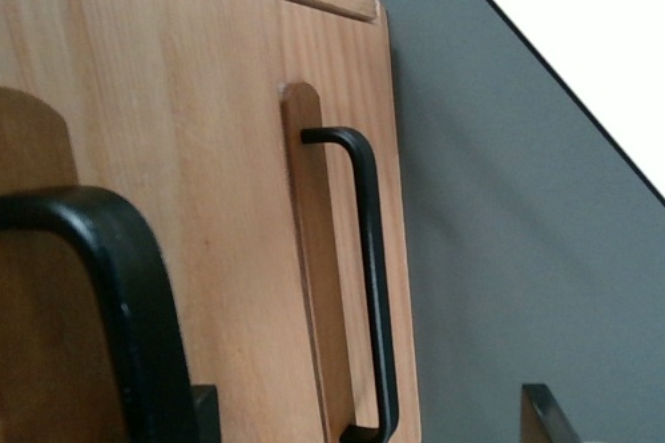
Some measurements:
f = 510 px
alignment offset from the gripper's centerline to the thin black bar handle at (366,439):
0.7cm to the left; 7.8cm down
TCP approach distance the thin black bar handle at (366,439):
10.6cm
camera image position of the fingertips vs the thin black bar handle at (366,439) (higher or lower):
higher
